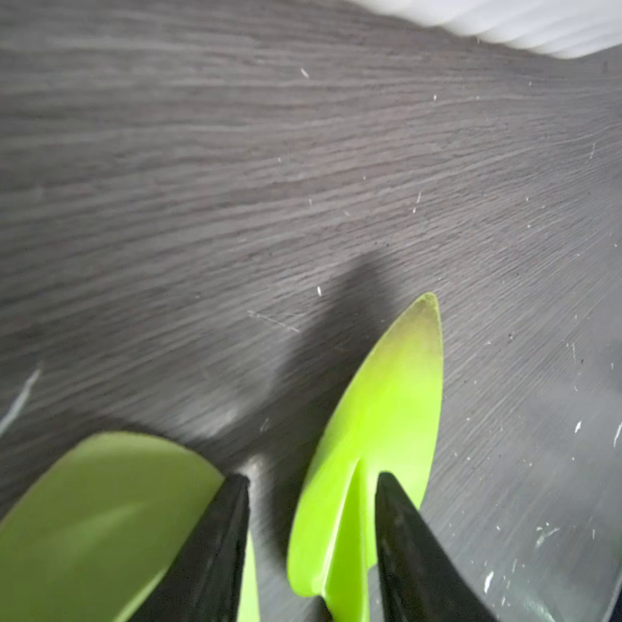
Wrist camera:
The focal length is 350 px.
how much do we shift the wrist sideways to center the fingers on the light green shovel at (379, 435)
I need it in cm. right: 2.4
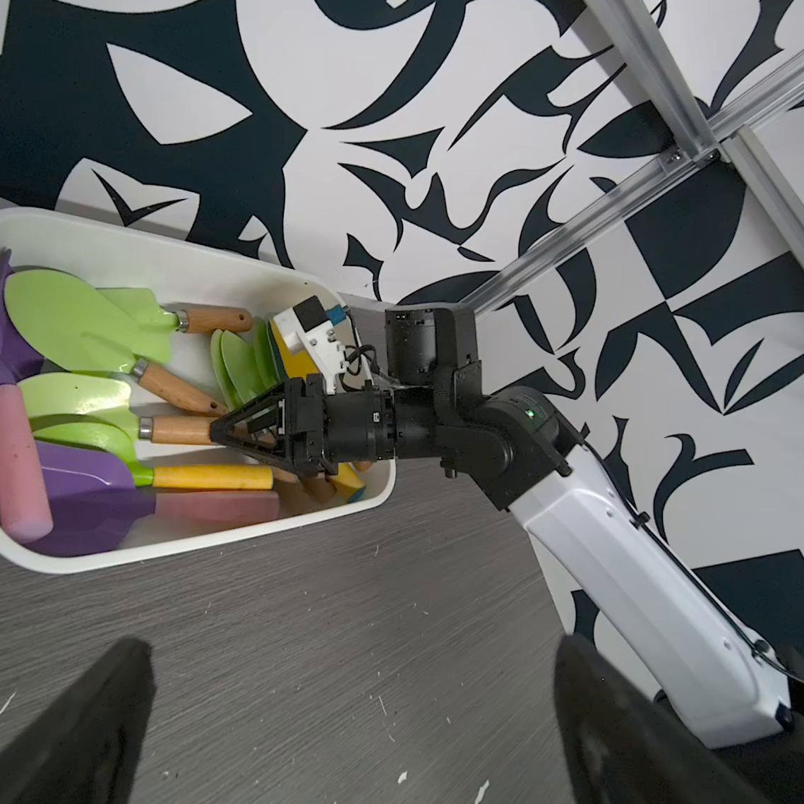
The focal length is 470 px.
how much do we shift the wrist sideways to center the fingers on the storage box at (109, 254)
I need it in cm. left: 19.8
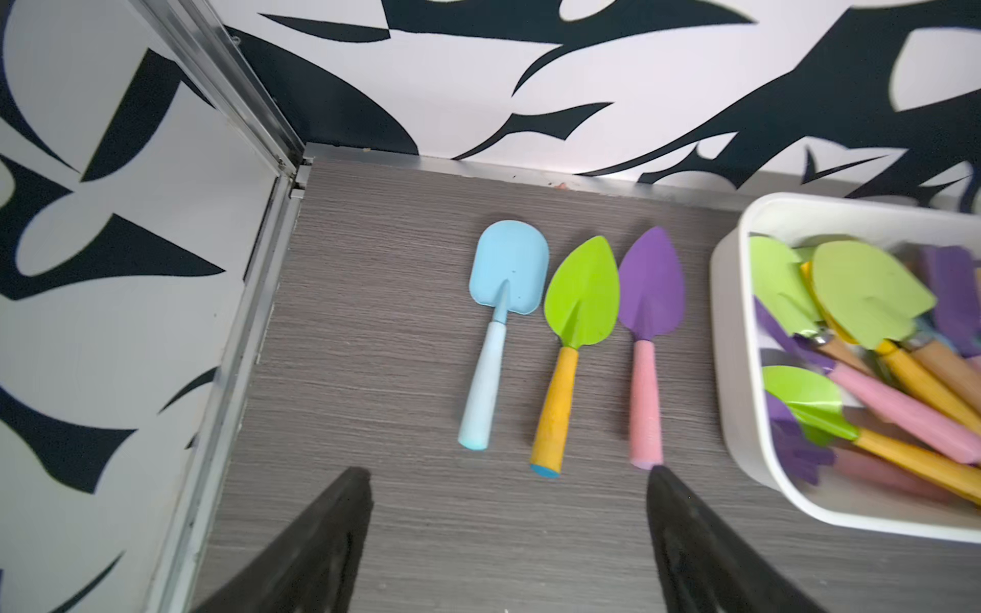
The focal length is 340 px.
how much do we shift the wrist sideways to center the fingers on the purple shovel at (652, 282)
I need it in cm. right: 15.4
